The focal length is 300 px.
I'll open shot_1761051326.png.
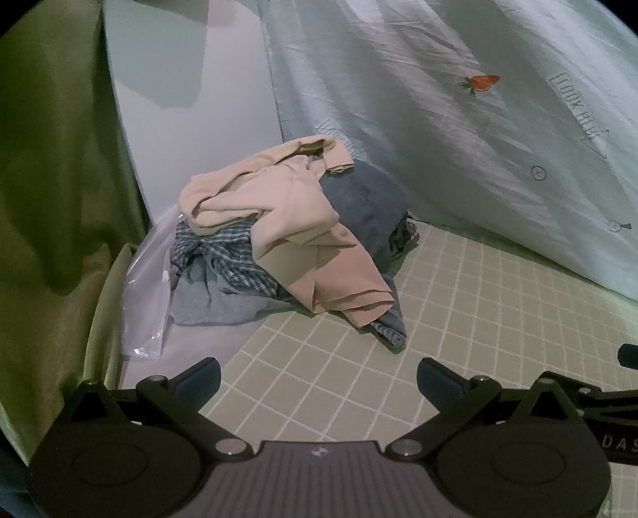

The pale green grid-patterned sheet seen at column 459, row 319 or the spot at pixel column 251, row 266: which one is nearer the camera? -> The pale green grid-patterned sheet seen at column 459, row 319
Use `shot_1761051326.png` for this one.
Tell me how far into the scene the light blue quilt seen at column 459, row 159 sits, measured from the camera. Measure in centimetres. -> 49 cm
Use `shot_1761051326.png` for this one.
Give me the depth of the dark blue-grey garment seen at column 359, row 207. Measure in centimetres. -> 45 cm
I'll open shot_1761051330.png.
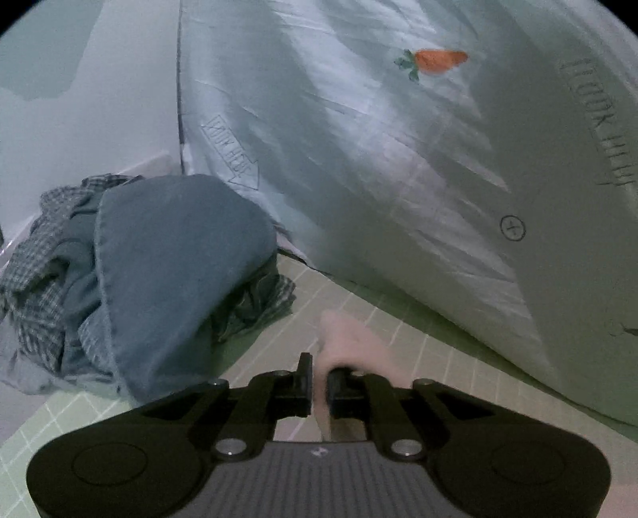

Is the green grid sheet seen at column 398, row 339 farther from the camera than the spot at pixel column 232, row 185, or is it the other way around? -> The spot at pixel column 232, row 185
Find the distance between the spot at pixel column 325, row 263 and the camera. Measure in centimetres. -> 42 cm
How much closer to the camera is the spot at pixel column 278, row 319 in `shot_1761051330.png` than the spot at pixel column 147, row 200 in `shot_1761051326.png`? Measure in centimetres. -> 26 cm
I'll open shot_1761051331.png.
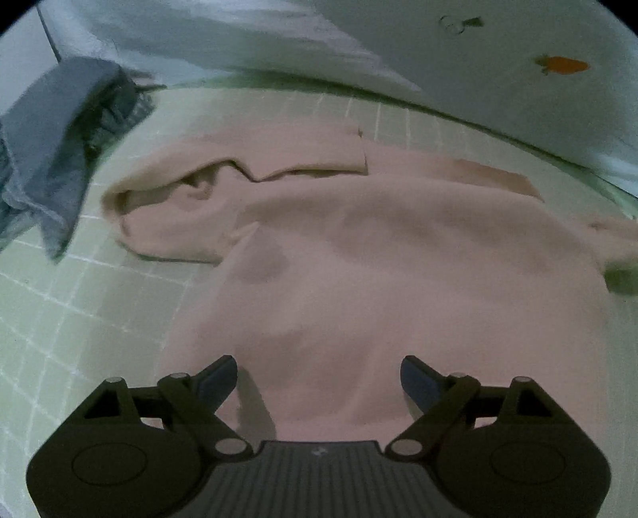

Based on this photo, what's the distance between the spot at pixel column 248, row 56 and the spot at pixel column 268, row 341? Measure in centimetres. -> 38 cm
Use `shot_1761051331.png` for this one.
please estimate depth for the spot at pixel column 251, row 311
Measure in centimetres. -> 19 cm
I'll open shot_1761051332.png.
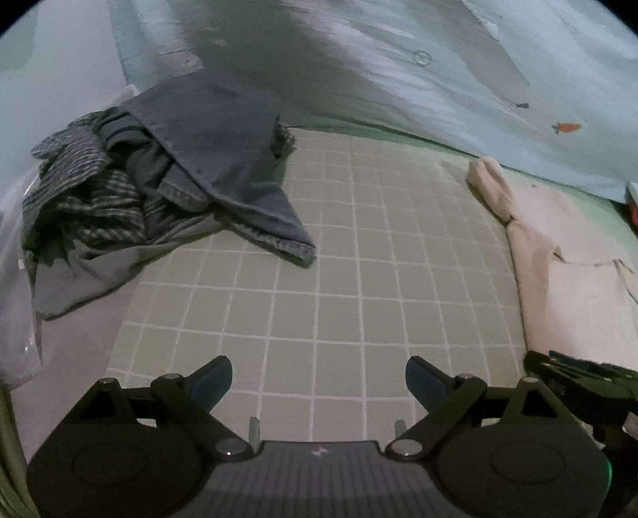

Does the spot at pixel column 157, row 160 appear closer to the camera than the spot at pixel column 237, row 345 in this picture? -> No
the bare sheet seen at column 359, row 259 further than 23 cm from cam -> Yes
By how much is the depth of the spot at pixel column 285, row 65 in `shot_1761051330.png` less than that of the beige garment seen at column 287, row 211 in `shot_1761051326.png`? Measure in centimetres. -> 12 cm
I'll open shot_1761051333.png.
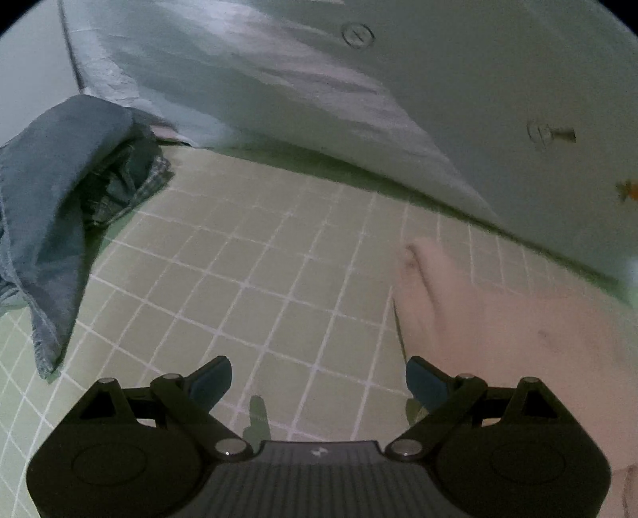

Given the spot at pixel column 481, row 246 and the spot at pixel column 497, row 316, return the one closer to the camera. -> The spot at pixel column 497, row 316
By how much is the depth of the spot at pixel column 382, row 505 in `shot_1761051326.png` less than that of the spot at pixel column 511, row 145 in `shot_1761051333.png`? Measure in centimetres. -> 17 cm
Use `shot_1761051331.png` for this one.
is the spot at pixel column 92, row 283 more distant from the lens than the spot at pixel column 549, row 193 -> No
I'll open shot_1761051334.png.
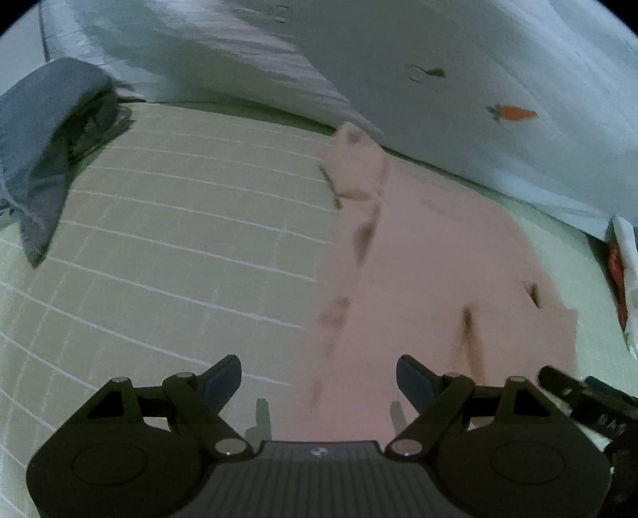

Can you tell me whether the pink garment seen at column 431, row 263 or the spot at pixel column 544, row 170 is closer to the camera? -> The pink garment seen at column 431, row 263
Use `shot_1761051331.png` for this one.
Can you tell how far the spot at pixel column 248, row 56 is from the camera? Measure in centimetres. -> 31 cm
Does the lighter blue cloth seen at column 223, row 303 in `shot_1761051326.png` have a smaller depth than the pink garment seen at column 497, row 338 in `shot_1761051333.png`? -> No
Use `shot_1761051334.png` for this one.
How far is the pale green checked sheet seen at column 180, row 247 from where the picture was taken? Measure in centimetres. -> 24 cm
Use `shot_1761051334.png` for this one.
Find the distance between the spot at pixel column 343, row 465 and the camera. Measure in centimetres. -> 5 cm
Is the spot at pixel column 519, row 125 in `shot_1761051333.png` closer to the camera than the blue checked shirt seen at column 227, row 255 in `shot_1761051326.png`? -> Yes
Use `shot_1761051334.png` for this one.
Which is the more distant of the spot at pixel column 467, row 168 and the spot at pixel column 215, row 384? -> The spot at pixel column 467, row 168
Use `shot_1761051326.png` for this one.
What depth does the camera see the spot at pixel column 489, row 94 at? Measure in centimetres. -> 37 cm
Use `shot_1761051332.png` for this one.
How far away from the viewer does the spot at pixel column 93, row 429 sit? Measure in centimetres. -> 5 cm
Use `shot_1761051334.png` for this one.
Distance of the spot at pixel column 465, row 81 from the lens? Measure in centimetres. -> 28 cm
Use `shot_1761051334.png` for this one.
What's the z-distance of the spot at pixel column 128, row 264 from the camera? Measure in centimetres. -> 22 cm
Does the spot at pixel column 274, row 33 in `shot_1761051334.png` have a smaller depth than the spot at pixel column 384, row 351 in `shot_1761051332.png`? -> No
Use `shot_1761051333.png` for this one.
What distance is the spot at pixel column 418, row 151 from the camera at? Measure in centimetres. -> 27 cm
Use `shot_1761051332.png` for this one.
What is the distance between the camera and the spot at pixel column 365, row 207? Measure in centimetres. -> 35 cm
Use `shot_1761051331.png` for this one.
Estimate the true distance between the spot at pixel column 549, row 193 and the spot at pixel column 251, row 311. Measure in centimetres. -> 38 cm
